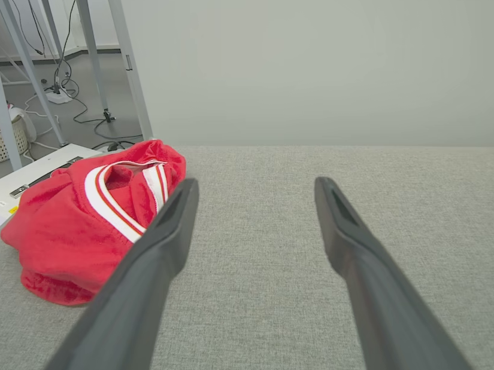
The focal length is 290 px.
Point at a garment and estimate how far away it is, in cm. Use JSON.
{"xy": [87, 211], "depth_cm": 22.9}
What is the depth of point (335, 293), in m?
0.223
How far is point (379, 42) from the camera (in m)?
0.527
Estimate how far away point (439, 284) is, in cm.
22.4
